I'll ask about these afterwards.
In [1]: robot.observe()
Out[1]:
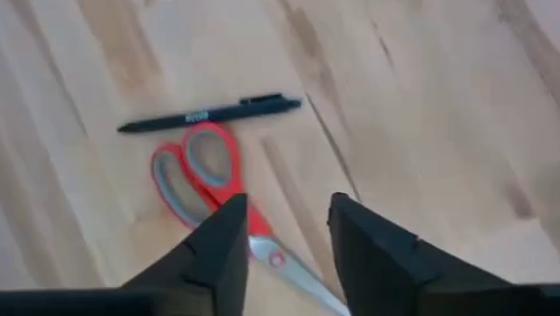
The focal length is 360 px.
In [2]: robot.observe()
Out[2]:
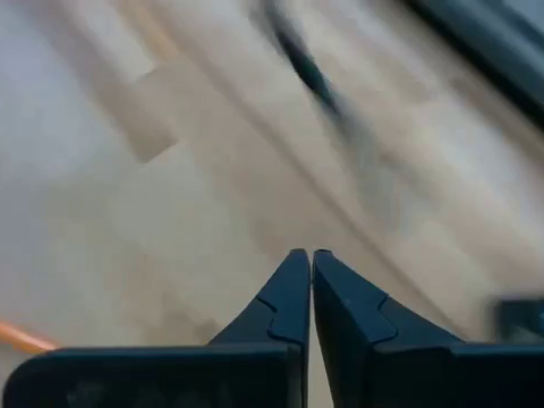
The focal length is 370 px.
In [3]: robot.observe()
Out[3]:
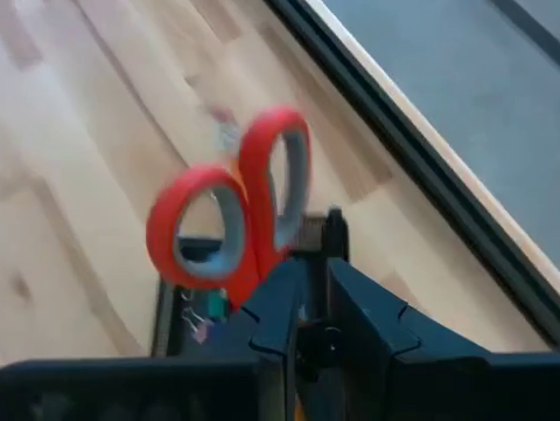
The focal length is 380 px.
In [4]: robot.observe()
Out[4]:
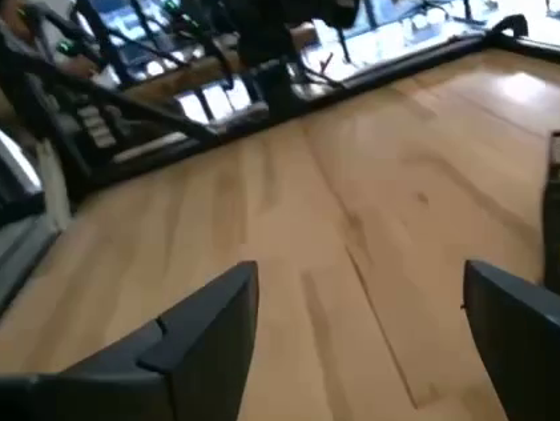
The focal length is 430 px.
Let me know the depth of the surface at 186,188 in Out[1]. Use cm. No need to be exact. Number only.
27

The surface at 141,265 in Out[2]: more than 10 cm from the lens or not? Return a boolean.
True

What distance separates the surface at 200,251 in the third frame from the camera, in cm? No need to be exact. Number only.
27

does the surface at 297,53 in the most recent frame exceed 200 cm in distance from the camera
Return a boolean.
False

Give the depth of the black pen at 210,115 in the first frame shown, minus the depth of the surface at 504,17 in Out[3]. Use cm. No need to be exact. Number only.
-115

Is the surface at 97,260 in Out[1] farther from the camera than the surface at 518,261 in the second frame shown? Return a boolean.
True

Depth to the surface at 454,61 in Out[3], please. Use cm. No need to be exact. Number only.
136

